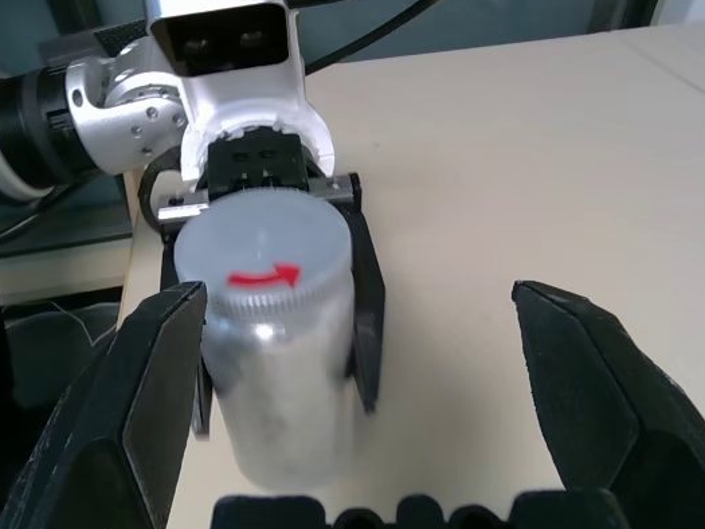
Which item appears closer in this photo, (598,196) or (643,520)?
(643,520)

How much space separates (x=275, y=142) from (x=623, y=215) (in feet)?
1.067

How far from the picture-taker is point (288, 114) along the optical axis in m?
0.238

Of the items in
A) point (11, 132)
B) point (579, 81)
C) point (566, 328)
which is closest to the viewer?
point (566, 328)

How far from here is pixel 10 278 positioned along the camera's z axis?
1.037 meters

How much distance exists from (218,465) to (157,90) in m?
0.194

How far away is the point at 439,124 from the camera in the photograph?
0.564 metres

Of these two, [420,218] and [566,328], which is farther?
[420,218]

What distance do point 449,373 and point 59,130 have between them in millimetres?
249

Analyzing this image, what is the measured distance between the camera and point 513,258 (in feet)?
1.302

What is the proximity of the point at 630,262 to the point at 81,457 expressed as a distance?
0.398m

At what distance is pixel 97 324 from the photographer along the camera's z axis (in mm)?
1049

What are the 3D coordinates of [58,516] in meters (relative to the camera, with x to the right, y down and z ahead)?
(-0.036, 0.031, 0.062)

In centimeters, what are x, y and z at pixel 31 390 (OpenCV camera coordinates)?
(-59.2, 23.2, 93.3)

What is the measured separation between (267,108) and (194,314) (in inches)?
5.81

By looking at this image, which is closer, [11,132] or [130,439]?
[130,439]

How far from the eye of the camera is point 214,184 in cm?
20.1

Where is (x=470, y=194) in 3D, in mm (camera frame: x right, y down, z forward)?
(101, -60, 463)

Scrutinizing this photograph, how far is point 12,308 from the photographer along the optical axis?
1031 mm

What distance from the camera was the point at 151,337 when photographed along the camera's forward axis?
0.295 feet

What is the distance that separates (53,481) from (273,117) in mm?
195

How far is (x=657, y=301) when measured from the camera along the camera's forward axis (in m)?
0.359

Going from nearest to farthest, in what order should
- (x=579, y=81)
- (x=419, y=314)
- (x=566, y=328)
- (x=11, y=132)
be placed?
1. (x=566, y=328)
2. (x=11, y=132)
3. (x=419, y=314)
4. (x=579, y=81)
